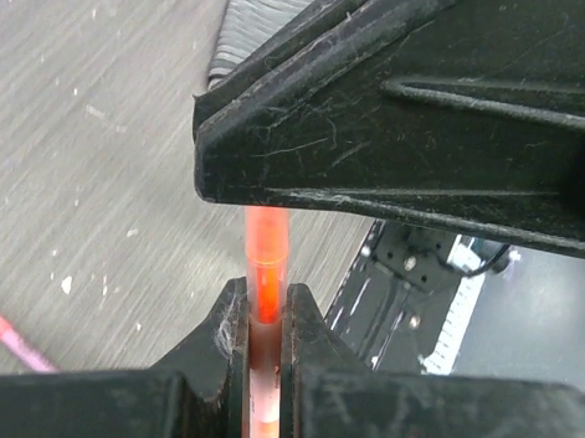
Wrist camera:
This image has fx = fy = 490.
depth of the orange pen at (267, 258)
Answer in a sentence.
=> The depth of the orange pen at (267, 258) is 10.9 centimeters.
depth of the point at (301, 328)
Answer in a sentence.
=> The depth of the point at (301, 328) is 10.2 centimeters.
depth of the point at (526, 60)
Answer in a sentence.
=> The depth of the point at (526, 60) is 8.1 centimeters.
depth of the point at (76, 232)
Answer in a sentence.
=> The depth of the point at (76, 232) is 37.7 centimeters.
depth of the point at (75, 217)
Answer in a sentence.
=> The depth of the point at (75, 217) is 38.0 centimeters.
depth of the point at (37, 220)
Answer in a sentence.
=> The depth of the point at (37, 220) is 36.9 centimeters.
